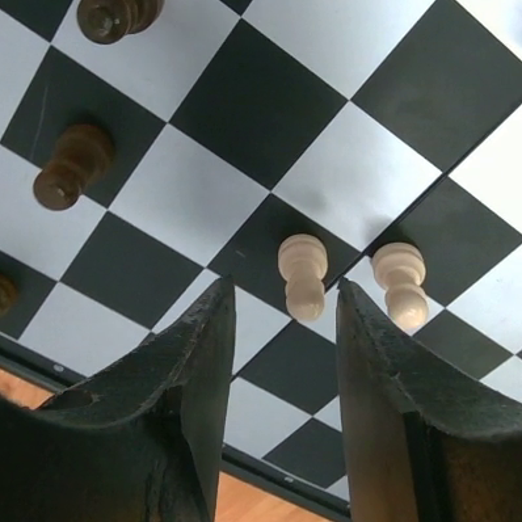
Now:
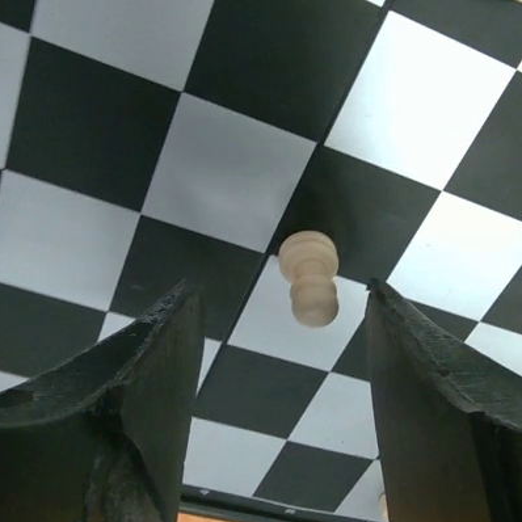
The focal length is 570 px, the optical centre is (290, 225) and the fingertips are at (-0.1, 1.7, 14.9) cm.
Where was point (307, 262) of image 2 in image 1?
[405, 271]
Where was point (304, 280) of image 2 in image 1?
[404, 287]
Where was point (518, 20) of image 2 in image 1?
out of view
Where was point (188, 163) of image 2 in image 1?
[327, 160]
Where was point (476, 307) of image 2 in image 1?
[516, 342]
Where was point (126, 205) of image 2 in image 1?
[261, 181]
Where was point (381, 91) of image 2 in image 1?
[513, 145]
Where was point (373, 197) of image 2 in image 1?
[469, 229]
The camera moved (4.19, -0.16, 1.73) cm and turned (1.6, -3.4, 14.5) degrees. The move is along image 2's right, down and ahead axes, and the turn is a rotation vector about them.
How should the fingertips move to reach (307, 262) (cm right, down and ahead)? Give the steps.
In image 1: (405, 271)
Lens distortion: small
Corrected for the turn = (405, 271) rotated by (-1.6, 3.4, -14.5) degrees = (451, 253)
Parallax in x = 451 − 307 = 144 px
Pixels from centre = 451 − 290 = 161 px
Depth = (focal length × move right − pixels from centre × move ahead) ÷ parallax = (570 × 4.19 − 161 × 1.73) ÷ 144 = (2388.3 − 278.53) ÷ 144 = 2109.77 ÷ 144 = 14.7 cm
Right of the camera = (x − centre x) × depth ÷ focal length = (307 − 290) × 14.7 ÷ 570 = 0.4 cm
Down from the camera = (y − centre y) × depth ÷ focal length = (262 − 225) × 14.7 ÷ 570 = 1.0 cm
From the fingertips = (right, down, depth) − fingertips = (0.4, 1.0, 14.7) − (-0.1, 1.7, 14.9) = (0.5, -0.7, -0.2) cm
Between the fingers? yes
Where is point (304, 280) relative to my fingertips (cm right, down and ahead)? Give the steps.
In image 1: (404, 287)
Lens distortion: small
Corrected for the turn = (404, 287) rotated by (-1.6, 3.4, -14.5) degrees = (454, 269)
Parallax in x = 454 − 304 = 150 px
Pixels from centre = 454 − 290 = 164 px
Depth = (focal length × move right − pixels from centre × move ahead) ÷ parallax = (570 × 4.19 − 164 × 1.73) ÷ 150 = (2388.3 − 283.72) ÷ 150 = 2104.58 ÷ 150 = 14.0 cm
Right of the camera = (x − centre x) × depth ÷ focal length = (304 − 290) × 14.0 ÷ 570 = 0.3 cm
Down from the camera = (y − centre y) × depth ÷ focal length = (280 − 225) × 14.0 ÷ 570 = 1.4 cm
From the fingertips = (right, down, depth) − fingertips = (0.3, 1.4, 14.0) − (-0.1, 1.7, 14.9) = (0.4, -0.3, -0.9) cm
Between the fingers? yes
